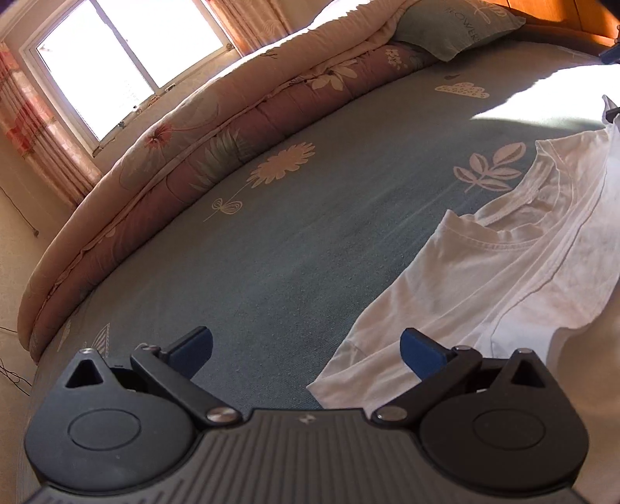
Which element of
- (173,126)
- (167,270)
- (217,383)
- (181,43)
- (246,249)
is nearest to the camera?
(217,383)

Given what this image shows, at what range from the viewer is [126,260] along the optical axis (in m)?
0.657

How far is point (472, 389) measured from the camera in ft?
0.266

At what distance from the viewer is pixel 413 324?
20.4cm

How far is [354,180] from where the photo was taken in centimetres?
38.0

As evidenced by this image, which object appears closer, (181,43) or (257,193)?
(257,193)

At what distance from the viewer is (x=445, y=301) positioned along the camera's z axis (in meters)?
0.205

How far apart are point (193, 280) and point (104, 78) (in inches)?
90.30

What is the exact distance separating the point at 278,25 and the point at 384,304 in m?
2.245

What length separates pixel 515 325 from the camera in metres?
0.158

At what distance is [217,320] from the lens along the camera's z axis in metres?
0.315

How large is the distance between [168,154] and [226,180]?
0.159m

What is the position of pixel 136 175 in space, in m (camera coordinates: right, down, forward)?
(-0.411, -0.211, 0.588)

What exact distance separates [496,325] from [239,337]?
23.4 centimetres

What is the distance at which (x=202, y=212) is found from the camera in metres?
0.578

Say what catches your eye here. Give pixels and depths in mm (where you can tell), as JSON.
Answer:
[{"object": "white T-shirt", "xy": [500, 267], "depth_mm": 195}, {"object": "bright window", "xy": [116, 58]}, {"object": "blue-green patterned bedsheet", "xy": [291, 248], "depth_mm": 340}, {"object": "rolled pink floral quilt", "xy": [217, 140], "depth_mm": 610}]

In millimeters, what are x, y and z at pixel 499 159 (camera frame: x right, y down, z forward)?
(225, -121, 268)

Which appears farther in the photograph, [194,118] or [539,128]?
[194,118]
